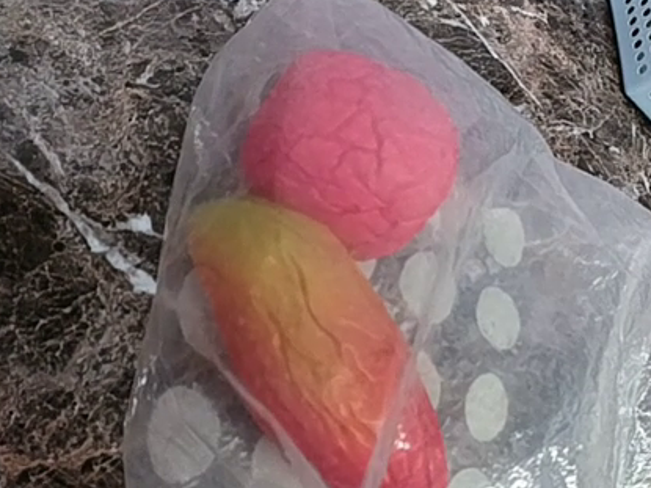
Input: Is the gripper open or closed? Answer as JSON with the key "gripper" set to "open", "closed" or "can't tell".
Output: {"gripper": "can't tell"}
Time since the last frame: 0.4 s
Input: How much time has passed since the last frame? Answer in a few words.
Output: 0.4 s
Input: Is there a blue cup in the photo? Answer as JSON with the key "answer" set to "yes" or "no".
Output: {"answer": "no"}
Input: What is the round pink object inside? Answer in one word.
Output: bag
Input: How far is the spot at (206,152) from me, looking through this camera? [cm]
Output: 18.3 centimetres
